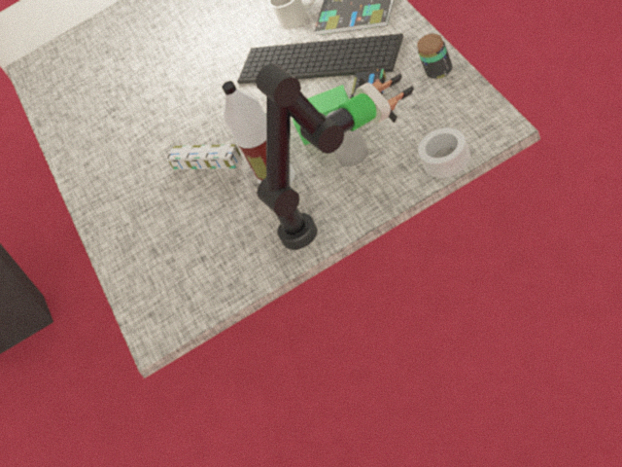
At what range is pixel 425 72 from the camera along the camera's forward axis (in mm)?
2940

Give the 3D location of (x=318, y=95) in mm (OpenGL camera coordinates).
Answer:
(18, 331, -2919)

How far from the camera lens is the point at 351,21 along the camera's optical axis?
3.164m

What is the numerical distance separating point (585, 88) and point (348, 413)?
4.100 ft

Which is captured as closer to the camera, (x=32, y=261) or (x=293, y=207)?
(x=293, y=207)

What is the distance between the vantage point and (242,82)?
316.8 cm

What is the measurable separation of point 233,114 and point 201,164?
330 millimetres

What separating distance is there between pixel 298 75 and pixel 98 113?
59.5 cm

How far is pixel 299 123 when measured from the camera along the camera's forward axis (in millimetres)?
2536

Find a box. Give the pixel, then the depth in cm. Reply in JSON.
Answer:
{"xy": [204, 157], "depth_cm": 297.4}

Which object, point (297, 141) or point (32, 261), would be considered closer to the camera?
point (297, 141)

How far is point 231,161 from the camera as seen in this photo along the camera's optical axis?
2.951 metres

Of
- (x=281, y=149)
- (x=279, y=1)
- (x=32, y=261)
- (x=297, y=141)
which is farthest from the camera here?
(x=32, y=261)

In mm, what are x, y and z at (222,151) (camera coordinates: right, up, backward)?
(-217, 201, -2966)

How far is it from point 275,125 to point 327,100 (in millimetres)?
401

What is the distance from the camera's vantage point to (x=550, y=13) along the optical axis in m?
3.908

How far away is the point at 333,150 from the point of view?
2574 mm

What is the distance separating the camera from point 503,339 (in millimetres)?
3153
